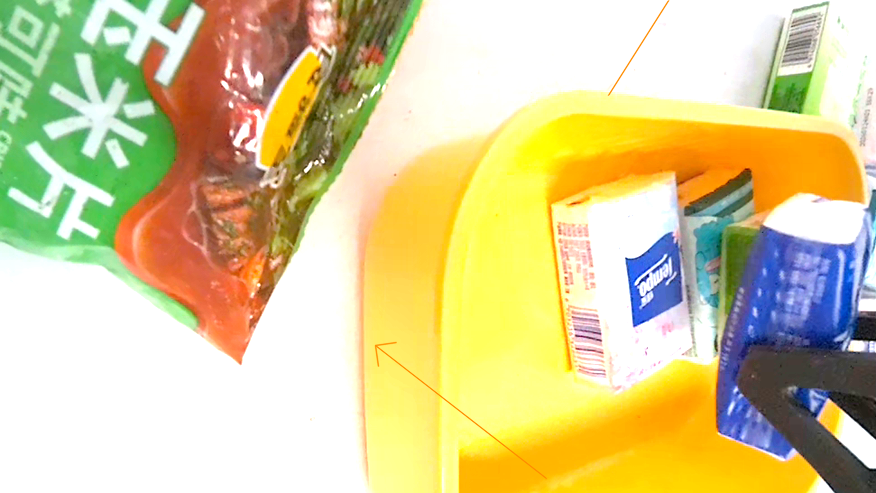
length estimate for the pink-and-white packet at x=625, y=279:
8 centimeters
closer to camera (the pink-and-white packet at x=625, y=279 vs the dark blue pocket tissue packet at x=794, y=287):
The dark blue pocket tissue packet
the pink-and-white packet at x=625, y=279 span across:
5 centimeters
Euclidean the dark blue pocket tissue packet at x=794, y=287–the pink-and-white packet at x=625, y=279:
6 centimeters
